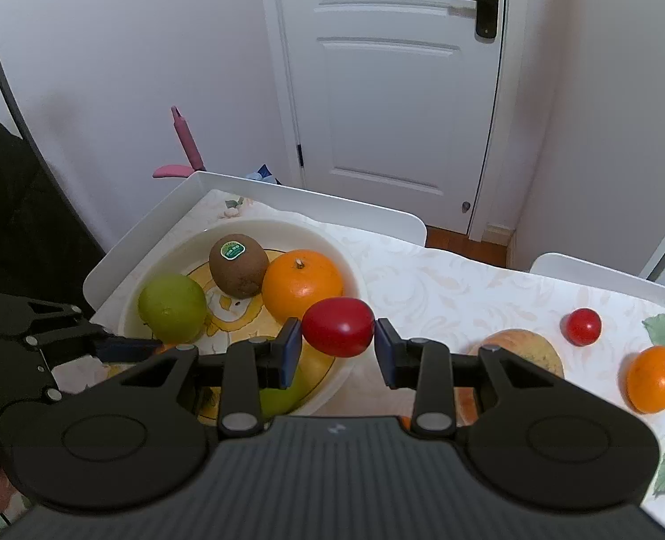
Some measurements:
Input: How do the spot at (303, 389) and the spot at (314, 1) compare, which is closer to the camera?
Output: The spot at (303, 389).
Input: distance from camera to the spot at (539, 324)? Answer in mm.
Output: Approx. 237 millimetres.
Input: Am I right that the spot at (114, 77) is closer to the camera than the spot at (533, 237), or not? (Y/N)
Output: Y.
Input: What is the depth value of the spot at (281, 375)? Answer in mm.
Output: Approx. 97 millimetres.
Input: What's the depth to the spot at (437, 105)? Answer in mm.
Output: Approx. 974 millimetres.
